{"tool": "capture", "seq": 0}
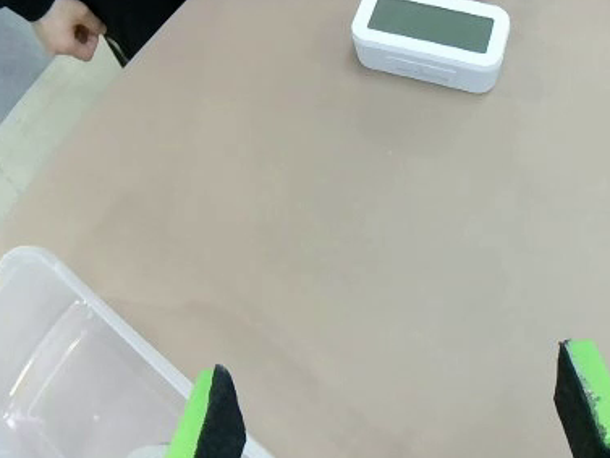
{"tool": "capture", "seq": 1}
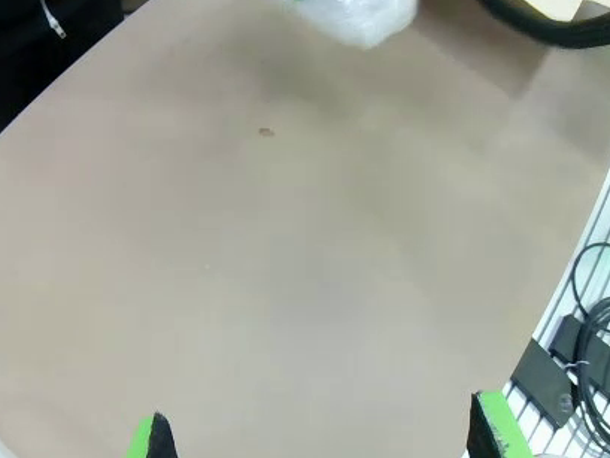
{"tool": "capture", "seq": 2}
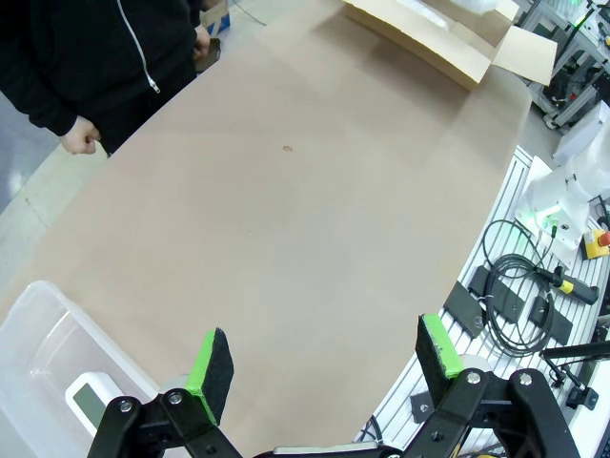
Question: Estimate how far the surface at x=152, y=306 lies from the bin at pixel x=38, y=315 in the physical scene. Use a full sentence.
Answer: The surface at x=152, y=306 lies at a distance from the bin at pixel x=38, y=315 of about 18.3 centimetres.

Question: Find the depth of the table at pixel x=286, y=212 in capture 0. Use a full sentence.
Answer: The range from the camera to the table at pixel x=286, y=212 in capture 0 is 50.9 centimetres.

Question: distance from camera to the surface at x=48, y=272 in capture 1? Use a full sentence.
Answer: From the lens, the surface at x=48, y=272 in capture 1 is about 49.2 centimetres away.

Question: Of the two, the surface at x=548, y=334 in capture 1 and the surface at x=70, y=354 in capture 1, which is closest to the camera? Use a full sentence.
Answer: Between the surface at x=70, y=354 in capture 1 and the surface at x=548, y=334 in capture 1, the nearer to the camera turns out to be the surface at x=70, y=354 in capture 1.

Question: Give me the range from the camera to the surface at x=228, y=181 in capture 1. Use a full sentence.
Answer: The depth at the surface at x=228, y=181 in capture 1 is 54.9 centimetres.

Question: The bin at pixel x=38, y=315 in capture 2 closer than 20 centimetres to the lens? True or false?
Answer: False

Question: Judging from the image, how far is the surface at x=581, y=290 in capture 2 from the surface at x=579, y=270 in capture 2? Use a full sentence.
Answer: The straight-line distance between the surface at x=581, y=290 in capture 2 and the surface at x=579, y=270 in capture 2 is 8.6 centimetres.

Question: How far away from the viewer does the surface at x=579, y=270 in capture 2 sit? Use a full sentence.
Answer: Measured from the camera, the surface at x=579, y=270 in capture 2 is 72.3 centimetres away.

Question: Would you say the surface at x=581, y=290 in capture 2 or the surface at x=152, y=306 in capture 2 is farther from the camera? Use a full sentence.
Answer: Seen from the camera, of the surface at x=581, y=290 in capture 2 and the surface at x=152, y=306 in capture 2 the further one is the surface at x=581, y=290 in capture 2.

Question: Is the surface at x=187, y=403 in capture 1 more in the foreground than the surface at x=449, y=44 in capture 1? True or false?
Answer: True

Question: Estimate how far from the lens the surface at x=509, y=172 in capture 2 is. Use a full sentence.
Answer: The distance from the camera to the surface at x=509, y=172 in capture 2 is 78.7 centimetres.

